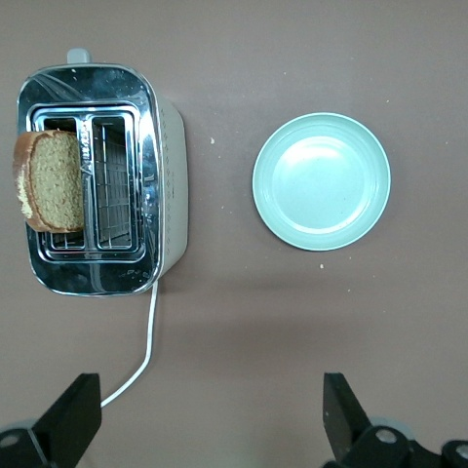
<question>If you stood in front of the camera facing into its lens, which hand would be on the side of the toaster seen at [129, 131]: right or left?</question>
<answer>right</answer>
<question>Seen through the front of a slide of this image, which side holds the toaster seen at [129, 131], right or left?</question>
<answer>left</answer>
